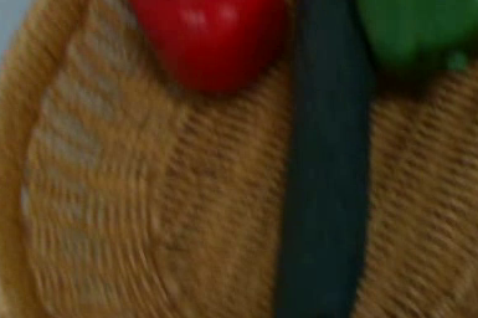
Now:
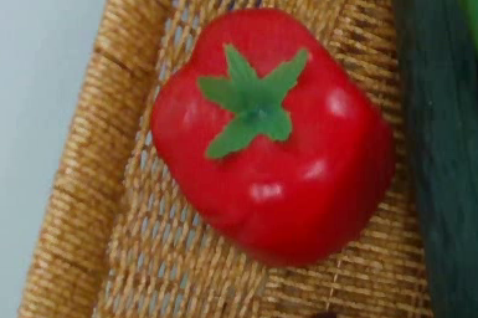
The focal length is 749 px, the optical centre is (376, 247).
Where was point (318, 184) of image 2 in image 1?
[230, 24]
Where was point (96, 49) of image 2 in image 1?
out of view
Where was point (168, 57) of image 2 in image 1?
out of view
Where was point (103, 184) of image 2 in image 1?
out of view
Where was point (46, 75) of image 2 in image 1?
out of view
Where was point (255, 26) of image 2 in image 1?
out of view
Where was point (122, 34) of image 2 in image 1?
out of view
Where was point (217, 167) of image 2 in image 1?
out of view
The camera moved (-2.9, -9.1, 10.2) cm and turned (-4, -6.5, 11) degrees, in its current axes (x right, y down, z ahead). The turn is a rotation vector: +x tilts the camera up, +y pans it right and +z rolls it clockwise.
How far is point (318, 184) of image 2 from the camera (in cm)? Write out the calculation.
In image 1: (230, 24)
Lens distortion: small
With the camera's turn undone = (230, 24) rotated by (4, 6.5, -11) degrees = (269, -5)
Disparity in y = -5 - 184 = -189 px
Pixels from centre = -5 - 247 = -252 px
Depth = (focal length * move down - pixels from centre * move ahead) / disparity = (749 * (-9.1) - (-252) * 10.2) / (-189) = (-6815.9 - (-2570.4)) / (-189) = -4245.5 / (-189) = 22.5 cm
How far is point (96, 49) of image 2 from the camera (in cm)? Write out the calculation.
In image 1: out of view, so can't triangulate
Estimated depth ≈ 23.9 cm
